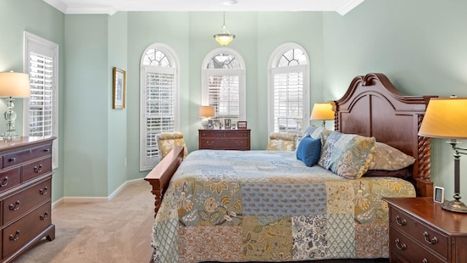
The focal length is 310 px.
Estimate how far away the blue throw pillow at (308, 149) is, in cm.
335.4
